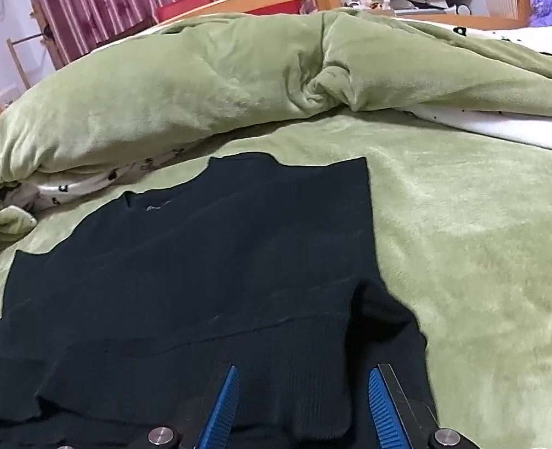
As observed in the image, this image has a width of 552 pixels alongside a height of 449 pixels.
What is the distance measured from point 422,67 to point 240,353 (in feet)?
1.376

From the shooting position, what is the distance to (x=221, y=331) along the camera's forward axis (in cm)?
22.5

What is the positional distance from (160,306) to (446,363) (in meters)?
0.239

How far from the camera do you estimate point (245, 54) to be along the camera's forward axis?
50.2 cm

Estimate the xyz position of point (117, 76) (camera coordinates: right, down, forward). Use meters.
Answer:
(-0.269, -0.261, 0.492)

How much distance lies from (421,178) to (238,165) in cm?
22.5

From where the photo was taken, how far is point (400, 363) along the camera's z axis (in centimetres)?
17.7

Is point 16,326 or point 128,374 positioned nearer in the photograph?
point 128,374

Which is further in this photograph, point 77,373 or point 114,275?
point 114,275

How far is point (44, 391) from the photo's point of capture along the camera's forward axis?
202 millimetres

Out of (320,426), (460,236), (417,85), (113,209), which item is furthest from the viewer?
(113,209)

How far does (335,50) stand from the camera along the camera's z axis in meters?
0.482

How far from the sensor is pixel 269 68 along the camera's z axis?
496 mm

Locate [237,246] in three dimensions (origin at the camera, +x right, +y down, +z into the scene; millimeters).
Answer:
(-35, 20, 308)

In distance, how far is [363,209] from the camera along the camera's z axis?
31.3 centimetres

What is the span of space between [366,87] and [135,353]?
1.436 ft

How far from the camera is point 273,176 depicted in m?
0.409

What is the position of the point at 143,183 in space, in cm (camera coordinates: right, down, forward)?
(-22.0, -7.5, 53.6)

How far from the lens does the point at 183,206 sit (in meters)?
0.413

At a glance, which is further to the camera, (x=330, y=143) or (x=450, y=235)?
(x=330, y=143)

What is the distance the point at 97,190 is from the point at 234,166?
333mm

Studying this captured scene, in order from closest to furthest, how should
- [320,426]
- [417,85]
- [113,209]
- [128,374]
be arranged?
[320,426] < [128,374] < [417,85] < [113,209]

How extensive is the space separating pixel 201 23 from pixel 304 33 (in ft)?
0.720
